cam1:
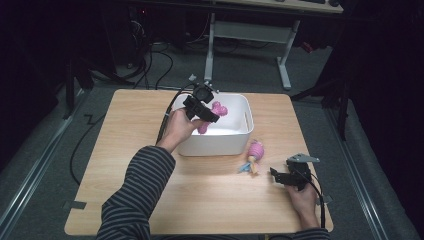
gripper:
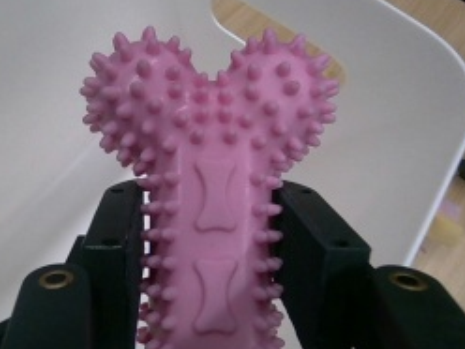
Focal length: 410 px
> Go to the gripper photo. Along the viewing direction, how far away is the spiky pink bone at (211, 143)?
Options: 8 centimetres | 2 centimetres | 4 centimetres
8 centimetres
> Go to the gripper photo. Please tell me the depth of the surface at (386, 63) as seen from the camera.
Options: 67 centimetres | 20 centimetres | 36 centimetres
20 centimetres
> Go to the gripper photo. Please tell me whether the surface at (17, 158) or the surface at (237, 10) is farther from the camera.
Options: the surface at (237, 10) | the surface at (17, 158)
the surface at (237, 10)
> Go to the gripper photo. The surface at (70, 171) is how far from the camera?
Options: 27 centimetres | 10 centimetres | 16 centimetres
27 centimetres
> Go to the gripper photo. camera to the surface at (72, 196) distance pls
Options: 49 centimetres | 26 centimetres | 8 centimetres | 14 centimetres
26 centimetres
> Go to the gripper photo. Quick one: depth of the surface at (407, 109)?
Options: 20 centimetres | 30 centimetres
20 centimetres
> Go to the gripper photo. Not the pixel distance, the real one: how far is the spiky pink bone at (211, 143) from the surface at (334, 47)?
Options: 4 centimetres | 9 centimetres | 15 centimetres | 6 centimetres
15 centimetres
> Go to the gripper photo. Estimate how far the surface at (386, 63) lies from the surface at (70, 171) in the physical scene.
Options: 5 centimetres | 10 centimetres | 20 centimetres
20 centimetres
